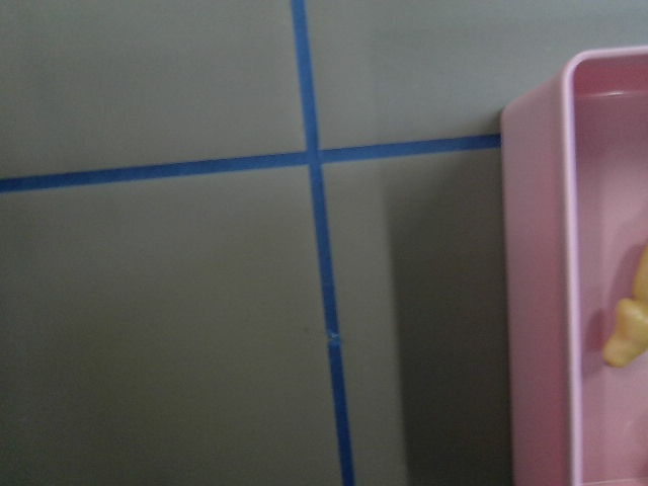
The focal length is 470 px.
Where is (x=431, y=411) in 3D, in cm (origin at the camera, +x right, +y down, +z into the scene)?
(7.9, 12.3, 34.9)

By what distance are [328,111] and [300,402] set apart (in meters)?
0.208

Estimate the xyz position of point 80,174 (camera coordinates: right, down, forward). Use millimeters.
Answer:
(-166, -48, 319)

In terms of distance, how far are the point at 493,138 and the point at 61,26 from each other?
0.975 feet

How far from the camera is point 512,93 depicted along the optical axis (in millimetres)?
321

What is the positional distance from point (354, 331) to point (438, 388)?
0.076 metres

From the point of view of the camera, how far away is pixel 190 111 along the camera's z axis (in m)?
0.316

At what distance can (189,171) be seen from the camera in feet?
1.059

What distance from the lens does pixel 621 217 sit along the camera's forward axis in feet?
1.077

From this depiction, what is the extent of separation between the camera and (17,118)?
313mm

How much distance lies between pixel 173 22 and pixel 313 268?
18.8 cm

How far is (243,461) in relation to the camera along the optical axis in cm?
34.9

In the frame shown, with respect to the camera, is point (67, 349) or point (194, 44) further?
point (67, 349)

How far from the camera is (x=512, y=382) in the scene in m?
0.342

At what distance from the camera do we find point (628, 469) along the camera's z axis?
13.95 inches

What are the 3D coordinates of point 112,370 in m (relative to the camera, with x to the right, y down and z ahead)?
(-0.152, 0.089, 0.338)

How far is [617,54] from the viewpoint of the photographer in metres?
0.235

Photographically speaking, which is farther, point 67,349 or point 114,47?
point 67,349

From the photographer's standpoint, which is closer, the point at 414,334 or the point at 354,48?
the point at 354,48

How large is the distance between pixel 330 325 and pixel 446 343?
0.280ft

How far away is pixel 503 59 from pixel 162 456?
1.219 feet
